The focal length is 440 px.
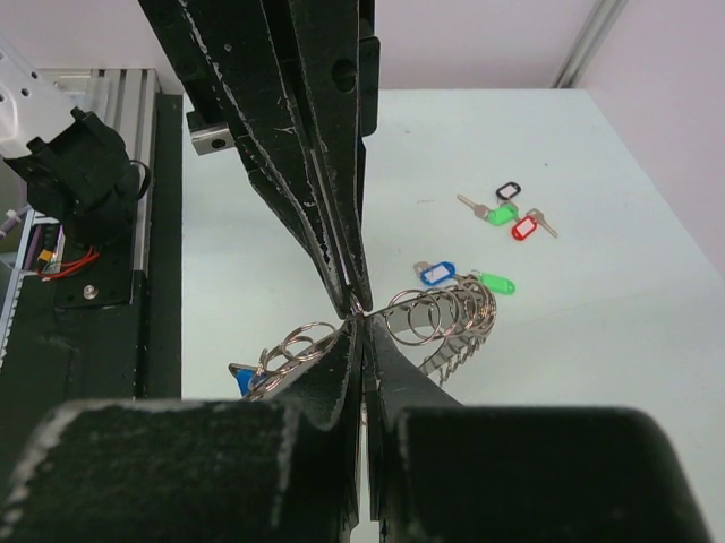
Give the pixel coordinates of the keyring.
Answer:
(448, 319)

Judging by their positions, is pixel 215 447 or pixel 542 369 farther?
pixel 542 369

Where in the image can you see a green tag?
(495, 283)

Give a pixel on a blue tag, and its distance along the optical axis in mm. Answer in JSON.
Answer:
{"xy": [434, 272], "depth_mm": 538}

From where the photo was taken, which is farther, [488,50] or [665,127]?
[488,50]

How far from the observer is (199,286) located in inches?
19.31

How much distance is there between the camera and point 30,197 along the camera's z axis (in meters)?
0.407

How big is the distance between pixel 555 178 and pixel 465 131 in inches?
6.16

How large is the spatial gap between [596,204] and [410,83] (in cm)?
38.1

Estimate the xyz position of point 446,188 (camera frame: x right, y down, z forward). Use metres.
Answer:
(0.112, -0.121, 0.626)

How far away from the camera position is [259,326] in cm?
47.4

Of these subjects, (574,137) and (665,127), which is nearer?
(665,127)

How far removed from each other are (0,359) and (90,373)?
0.276 feet

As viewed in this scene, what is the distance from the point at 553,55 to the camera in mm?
800

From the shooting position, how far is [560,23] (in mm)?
747

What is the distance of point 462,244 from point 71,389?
456 mm

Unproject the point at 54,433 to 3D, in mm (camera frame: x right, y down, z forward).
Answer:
(-24, 12, 33)

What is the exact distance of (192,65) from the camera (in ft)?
0.500

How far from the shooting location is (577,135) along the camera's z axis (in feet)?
2.415

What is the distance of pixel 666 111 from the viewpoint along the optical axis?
0.657m
